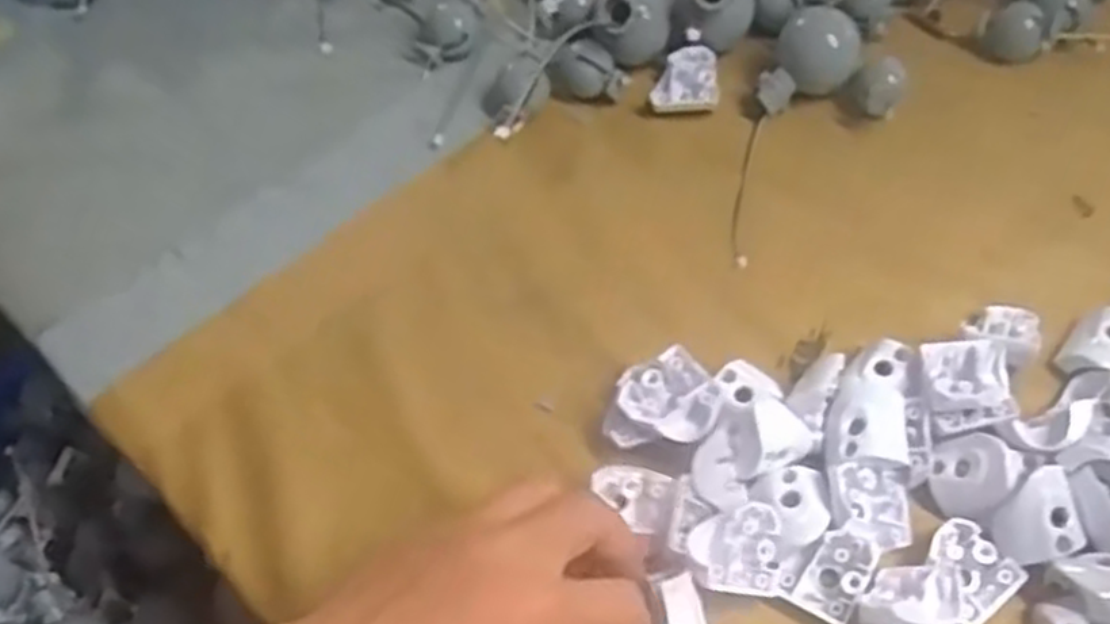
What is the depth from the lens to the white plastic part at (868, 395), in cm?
38.0
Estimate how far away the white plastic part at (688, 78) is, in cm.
46.3
